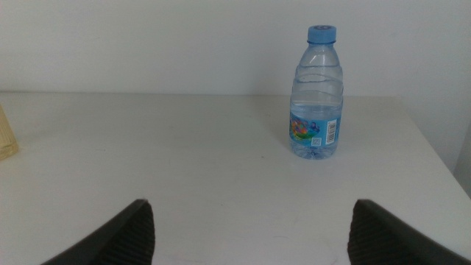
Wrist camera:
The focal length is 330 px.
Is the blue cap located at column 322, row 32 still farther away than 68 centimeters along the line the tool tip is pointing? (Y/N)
N
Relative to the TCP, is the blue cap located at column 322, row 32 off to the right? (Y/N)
Y
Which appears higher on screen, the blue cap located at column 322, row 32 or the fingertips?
the blue cap located at column 322, row 32
